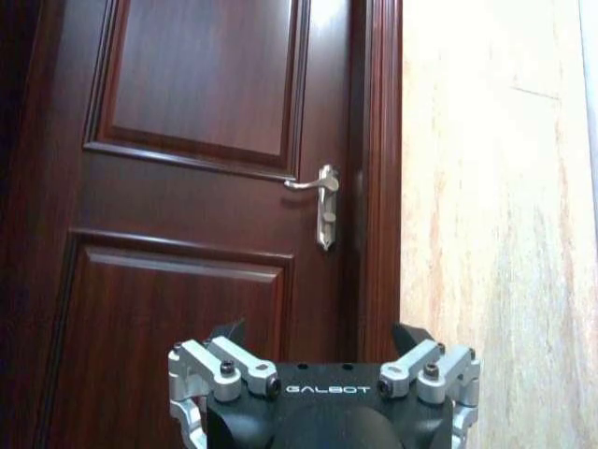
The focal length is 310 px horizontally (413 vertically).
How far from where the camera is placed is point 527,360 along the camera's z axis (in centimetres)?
62.3

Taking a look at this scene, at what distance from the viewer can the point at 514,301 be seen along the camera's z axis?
63.5 cm

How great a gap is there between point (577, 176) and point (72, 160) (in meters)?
1.11

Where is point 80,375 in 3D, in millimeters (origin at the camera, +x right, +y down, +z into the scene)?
(-415, 200, 554)

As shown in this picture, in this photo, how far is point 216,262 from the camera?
0.62 metres

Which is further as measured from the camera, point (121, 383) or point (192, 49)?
point (192, 49)

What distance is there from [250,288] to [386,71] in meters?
0.44

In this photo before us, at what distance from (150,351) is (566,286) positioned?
879mm

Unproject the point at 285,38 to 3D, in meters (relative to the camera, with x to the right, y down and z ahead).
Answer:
(-0.048, -0.343, 0.720)

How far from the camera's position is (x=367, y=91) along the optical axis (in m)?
0.64

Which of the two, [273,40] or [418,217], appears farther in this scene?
[273,40]

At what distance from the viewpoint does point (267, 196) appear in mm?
661

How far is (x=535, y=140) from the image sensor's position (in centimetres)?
70.3

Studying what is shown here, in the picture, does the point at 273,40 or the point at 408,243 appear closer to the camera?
the point at 408,243

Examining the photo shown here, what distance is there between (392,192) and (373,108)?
140mm

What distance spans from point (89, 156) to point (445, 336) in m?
0.76

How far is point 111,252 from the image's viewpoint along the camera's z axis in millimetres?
587

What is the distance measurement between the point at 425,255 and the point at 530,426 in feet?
1.07

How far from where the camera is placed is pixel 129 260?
59.2cm

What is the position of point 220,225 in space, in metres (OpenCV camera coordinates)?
(-0.179, -0.008, 0.633)

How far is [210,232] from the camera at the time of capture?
2.059 ft
